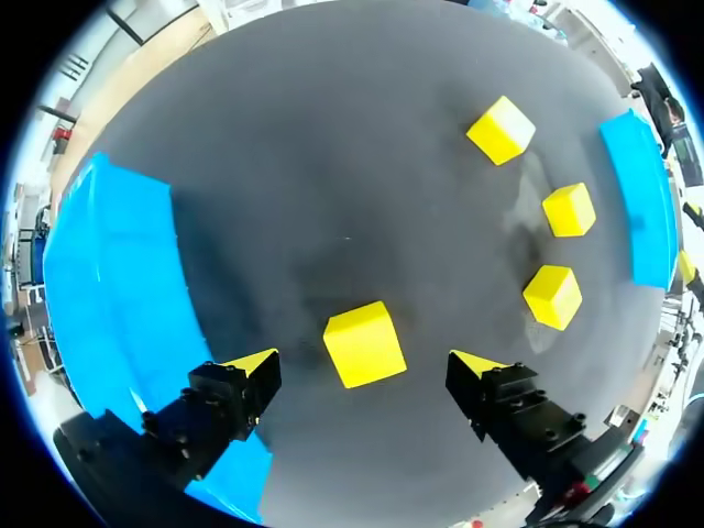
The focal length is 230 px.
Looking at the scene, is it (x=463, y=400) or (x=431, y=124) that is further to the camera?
(x=431, y=124)

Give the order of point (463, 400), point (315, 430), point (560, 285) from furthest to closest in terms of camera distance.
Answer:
point (315, 430) > point (560, 285) > point (463, 400)

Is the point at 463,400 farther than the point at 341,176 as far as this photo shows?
No

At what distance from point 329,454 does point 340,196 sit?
0.178 metres

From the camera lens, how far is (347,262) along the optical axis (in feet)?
0.401

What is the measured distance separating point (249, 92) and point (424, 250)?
0.157 metres

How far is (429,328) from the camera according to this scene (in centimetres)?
12.8

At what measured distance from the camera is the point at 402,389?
0.130 metres

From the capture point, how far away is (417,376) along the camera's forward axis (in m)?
0.130

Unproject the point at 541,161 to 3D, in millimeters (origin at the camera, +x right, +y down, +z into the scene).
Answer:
(142, -86, 128)

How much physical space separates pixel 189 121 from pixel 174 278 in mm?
114

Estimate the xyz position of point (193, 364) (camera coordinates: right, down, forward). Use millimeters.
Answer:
(-95, 54, 96)

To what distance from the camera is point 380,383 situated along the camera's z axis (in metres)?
0.129

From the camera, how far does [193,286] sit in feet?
0.376

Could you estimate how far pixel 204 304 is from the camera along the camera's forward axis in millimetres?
116

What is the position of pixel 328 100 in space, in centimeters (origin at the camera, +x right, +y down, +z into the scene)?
(-2.1, -10.4, 11.5)

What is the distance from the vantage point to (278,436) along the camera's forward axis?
0.416ft

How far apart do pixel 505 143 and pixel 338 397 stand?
7.24 inches

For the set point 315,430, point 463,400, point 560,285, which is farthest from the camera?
point 315,430

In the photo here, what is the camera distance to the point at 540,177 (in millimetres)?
128

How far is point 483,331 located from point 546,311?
47mm

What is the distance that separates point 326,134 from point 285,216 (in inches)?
2.09

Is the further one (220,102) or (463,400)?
(220,102)
